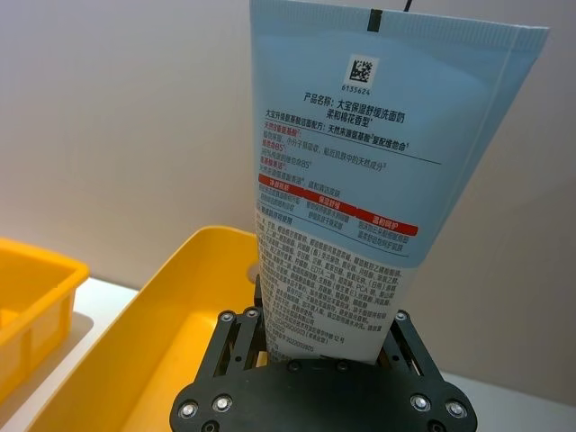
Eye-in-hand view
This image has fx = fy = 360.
1. Say the depth of the upright pale-blue flat squeeze tube at x=360, y=216.
(1) 2 cm
(2) 3 cm
(3) 6 cm
(4) 10 cm
4
2. Let me know the depth of the spot at x=328, y=24.
(1) 9 cm
(2) 18 cm
1
3. Estimate depth: the spot at x=101, y=321.
(1) 20 cm
(2) 37 cm
(3) 66 cm
(4) 120 cm
2
4. How much extra distance from the camera does the spot at x=22, y=337 have compared with the spot at x=302, y=206?
(1) 43 cm
(2) 15 cm
(3) 25 cm
(4) 9 cm
2
